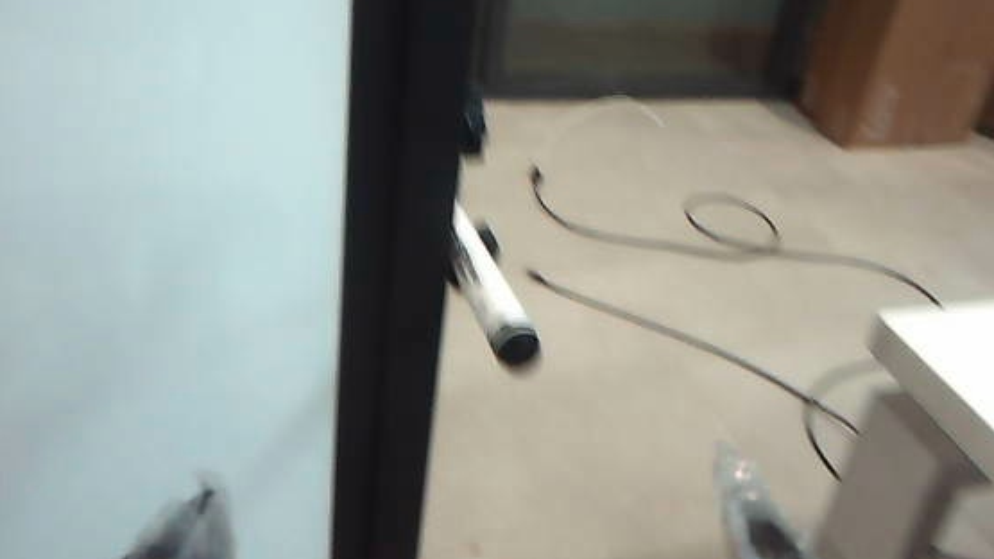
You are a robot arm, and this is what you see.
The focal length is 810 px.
Follow the gripper's pointing line: does it get within 46 mm of the slim white-barrelled marker pen located at (491, 289)? Write 1 for yes and 0 for no.
Answer: 0
How far to go forward till I'm level with the slim white-barrelled marker pen located at (491, 289) in millimeters? A rough figure will do.
Answer: 153
